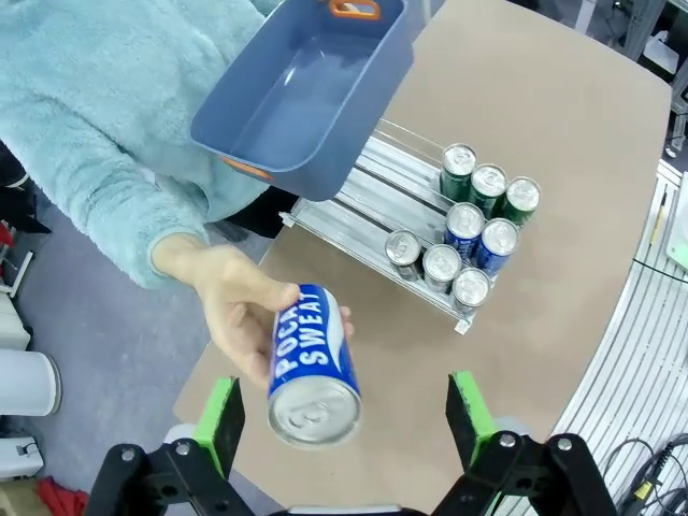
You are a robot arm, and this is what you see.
Tell me the distance from the camera to the tub at [311, 97]. In centimeters, please. Answer: 49.2 centimetres
what depth is the point at [86, 296] at
In centimeters, please. Answer: 184.1 centimetres
Which lies at a shorter distance from the camera: the can at [311, 364] or the point at [258, 325]? Answer: the can at [311, 364]
Depth-wise, the point at [260, 409] or the point at [334, 419]: which comes first? Answer: the point at [334, 419]
Do you think the point at [77, 450] or the point at [553, 82] is closer to the camera? Answer: the point at [553, 82]
From the camera, how far is the point at [516, 326] in centimeters? Answer: 59.1 centimetres
How far is the can at [311, 364] located from the tub at [311, 97] in centimeters? Answer: 40.8 centimetres
